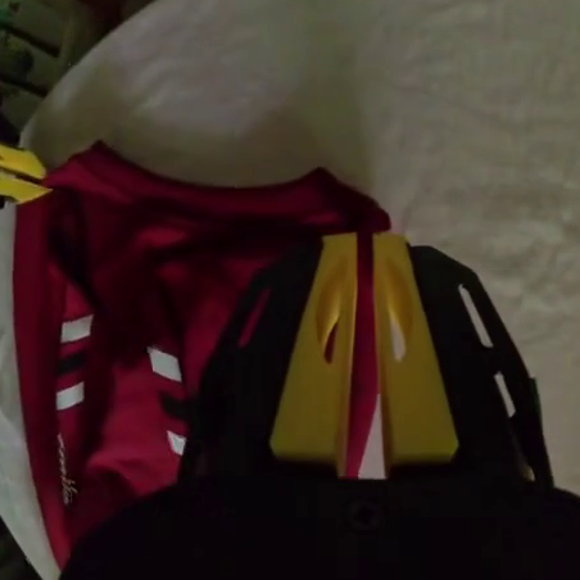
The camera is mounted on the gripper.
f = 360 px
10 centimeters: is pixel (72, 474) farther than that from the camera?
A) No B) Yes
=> B
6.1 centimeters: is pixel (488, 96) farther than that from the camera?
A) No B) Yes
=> B
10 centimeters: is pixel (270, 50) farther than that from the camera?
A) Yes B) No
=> A
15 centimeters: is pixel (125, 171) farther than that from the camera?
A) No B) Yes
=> B
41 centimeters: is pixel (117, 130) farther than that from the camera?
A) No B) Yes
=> A
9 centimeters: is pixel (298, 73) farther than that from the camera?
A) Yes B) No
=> A
